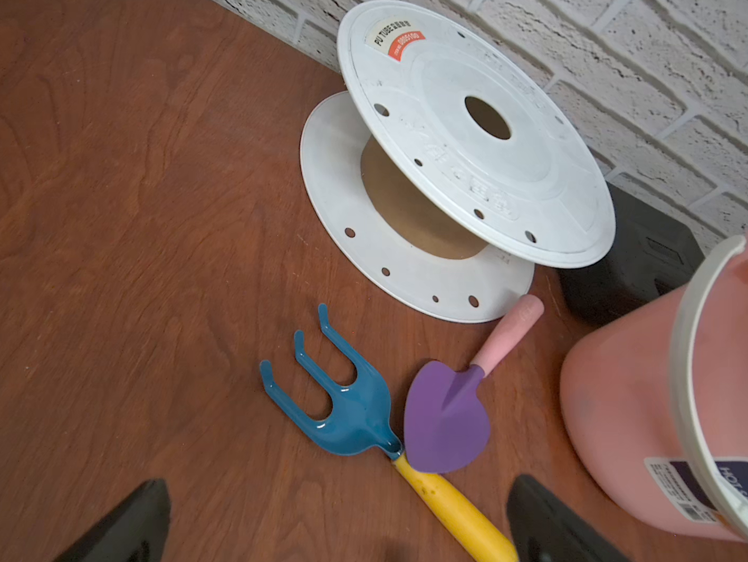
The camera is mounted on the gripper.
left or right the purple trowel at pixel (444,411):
Right
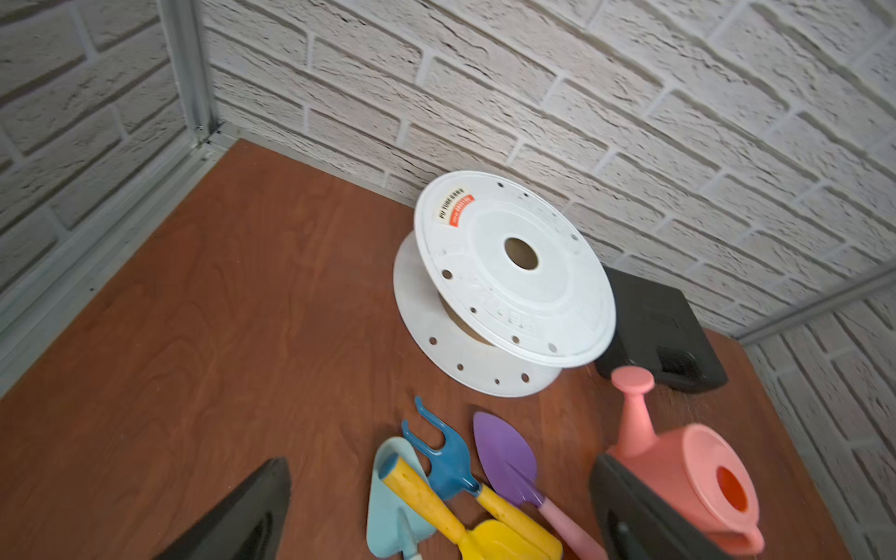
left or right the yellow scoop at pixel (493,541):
Right
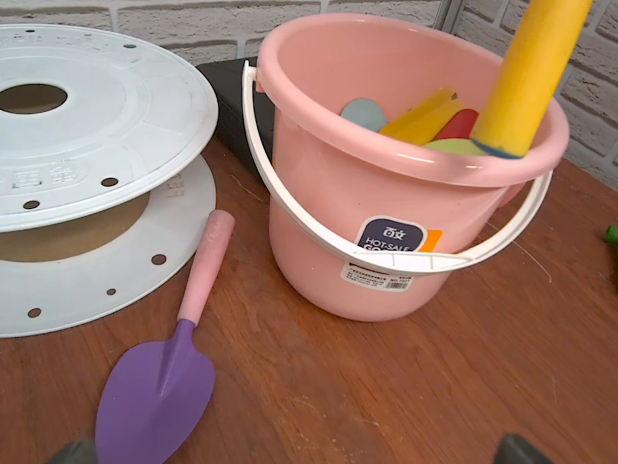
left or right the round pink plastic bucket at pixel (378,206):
Right
